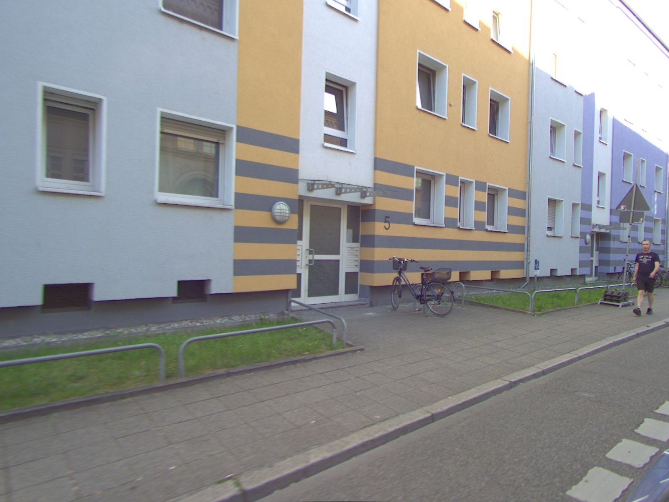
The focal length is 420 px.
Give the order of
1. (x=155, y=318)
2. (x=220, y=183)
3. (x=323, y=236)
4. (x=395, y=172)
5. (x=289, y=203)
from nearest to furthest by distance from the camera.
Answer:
(x=155, y=318) → (x=220, y=183) → (x=289, y=203) → (x=323, y=236) → (x=395, y=172)

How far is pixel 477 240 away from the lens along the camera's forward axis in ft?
39.2

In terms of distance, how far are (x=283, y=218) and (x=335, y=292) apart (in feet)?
7.64

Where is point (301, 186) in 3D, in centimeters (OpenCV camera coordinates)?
(-64, -120, 803)

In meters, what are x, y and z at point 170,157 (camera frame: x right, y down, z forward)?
(-2.71, -1.49, 6.91)

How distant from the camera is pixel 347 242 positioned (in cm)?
936

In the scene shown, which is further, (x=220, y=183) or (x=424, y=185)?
(x=424, y=185)

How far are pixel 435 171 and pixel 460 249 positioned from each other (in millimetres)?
2207

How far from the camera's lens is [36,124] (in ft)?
17.5

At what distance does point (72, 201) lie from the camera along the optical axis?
18.5ft

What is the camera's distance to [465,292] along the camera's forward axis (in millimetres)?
11409

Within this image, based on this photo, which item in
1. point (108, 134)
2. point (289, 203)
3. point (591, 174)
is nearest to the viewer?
point (108, 134)

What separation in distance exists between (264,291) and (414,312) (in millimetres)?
3157

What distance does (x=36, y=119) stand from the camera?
210 inches

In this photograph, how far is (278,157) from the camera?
25.0 ft

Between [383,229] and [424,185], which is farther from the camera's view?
[424,185]

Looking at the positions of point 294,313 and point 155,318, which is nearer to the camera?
point 155,318

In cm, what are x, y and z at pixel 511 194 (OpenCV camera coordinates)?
(566, -173, 1313)

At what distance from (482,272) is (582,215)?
725 cm

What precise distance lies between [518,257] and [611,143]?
29.4 feet

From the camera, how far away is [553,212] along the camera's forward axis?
50.6 feet

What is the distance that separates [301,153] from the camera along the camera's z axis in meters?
8.01

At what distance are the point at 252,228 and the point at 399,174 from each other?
4.06m
